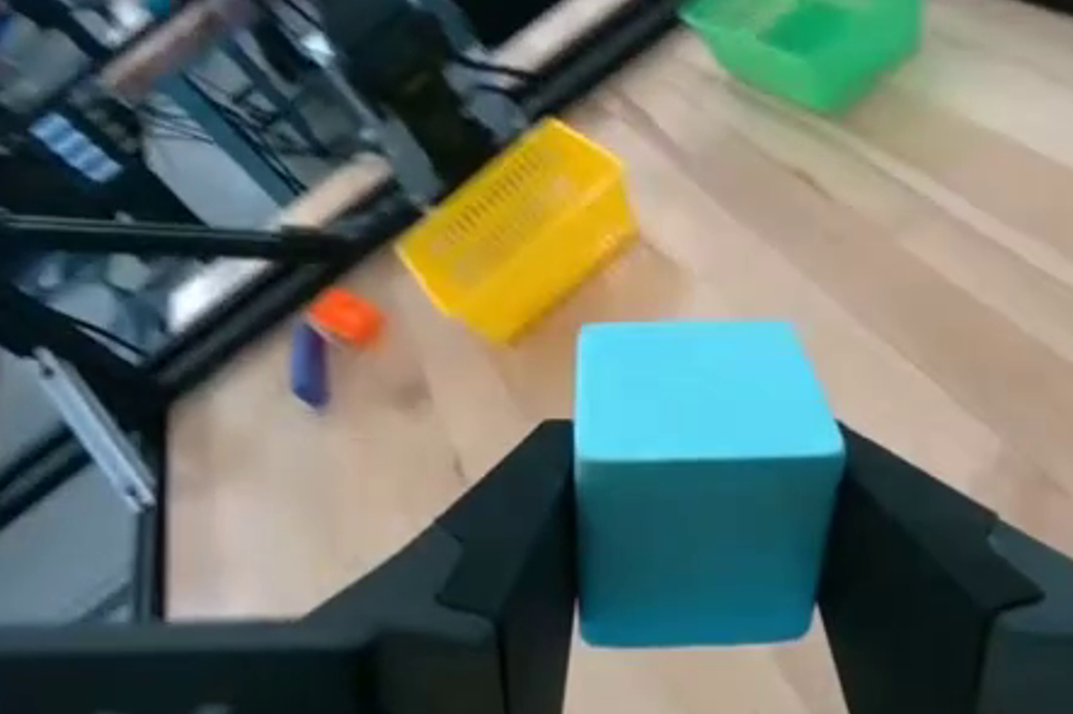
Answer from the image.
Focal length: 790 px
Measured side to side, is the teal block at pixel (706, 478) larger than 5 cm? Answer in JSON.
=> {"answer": false}
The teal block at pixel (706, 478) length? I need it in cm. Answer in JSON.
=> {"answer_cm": 4.2}
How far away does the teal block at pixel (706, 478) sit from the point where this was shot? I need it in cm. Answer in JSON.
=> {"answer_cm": 8.6}
